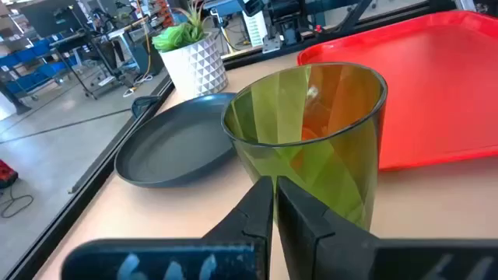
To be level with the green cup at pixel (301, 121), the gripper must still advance 0.079 metres.
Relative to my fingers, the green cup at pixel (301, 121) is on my right.
